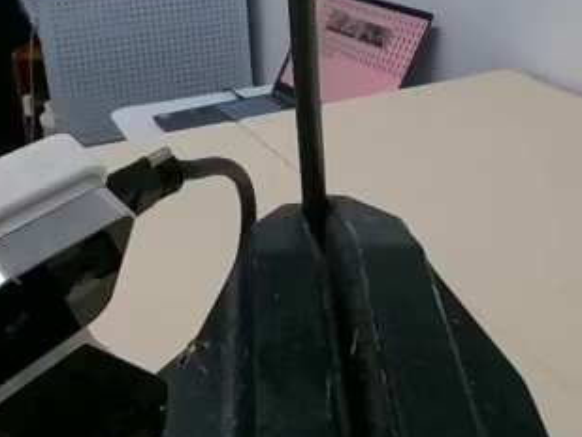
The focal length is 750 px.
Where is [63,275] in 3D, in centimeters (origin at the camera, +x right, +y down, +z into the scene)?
(-4.8, 1.2, 15.4)

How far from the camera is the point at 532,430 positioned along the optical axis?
0.214 feet

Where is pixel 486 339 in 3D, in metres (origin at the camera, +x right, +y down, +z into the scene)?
(0.018, 0.011, 0.072)

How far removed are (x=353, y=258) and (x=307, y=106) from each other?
0.091 feet

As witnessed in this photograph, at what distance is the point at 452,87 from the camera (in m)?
0.861

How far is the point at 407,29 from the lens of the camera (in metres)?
1.013

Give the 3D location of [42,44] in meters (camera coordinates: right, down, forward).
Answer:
(-0.456, -0.319, 1.318)

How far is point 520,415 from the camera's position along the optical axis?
66 millimetres

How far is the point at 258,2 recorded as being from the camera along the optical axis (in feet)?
4.622

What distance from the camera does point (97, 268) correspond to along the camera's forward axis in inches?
6.48

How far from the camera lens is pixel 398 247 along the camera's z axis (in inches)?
3.14

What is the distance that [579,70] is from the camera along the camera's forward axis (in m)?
0.826

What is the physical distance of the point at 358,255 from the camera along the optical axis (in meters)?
0.078
